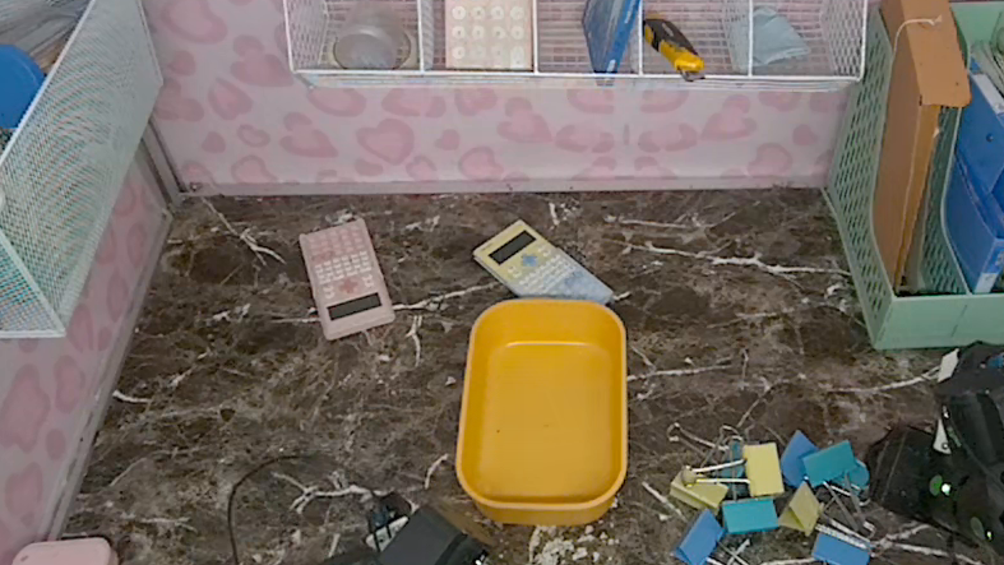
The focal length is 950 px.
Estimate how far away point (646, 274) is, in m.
1.14
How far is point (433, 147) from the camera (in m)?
1.23
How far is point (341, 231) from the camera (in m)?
1.18
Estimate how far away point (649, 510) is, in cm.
95.0
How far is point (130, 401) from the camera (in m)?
1.04
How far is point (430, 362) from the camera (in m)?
1.07
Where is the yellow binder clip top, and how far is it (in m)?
(764, 466), 0.946 m
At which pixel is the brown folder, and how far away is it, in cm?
(921, 72), 85.5 cm
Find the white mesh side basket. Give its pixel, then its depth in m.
(84, 13), 0.837 m
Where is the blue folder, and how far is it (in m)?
(993, 154), 0.984 m
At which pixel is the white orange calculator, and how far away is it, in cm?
(487, 14), 96.3 cm
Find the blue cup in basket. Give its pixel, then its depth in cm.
(763, 38), 103.4 cm
